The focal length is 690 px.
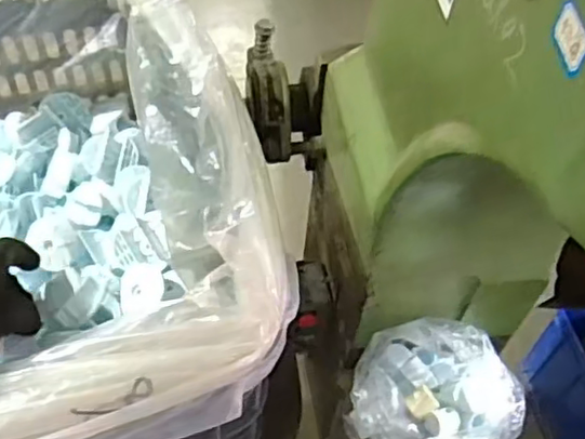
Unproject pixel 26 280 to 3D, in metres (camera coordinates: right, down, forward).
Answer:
(-0.230, 0.053, 0.582)

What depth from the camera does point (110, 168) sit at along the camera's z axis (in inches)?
25.17

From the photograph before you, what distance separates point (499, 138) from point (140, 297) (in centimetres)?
30.7

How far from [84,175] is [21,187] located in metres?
0.084

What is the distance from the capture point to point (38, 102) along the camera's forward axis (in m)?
0.713

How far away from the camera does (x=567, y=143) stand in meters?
0.282

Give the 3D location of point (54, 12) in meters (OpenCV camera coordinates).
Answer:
(-0.223, -0.191, 0.660)

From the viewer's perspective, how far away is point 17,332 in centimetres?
49.7

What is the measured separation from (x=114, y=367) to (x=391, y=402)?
0.251 metres

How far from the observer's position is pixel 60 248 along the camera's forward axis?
0.594 meters

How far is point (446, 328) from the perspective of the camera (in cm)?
56.4

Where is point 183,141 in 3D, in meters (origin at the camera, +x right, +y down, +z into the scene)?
(-0.088, -0.061, 0.555)

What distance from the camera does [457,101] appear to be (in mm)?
392

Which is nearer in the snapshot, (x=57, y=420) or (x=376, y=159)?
(x=57, y=420)

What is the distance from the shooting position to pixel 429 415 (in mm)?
570

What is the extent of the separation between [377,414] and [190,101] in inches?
11.92

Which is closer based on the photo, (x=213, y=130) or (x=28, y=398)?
(x=28, y=398)

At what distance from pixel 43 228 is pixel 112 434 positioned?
0.259 metres

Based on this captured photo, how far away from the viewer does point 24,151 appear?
683 millimetres

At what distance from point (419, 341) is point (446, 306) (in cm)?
5.3

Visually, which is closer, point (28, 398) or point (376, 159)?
point (28, 398)
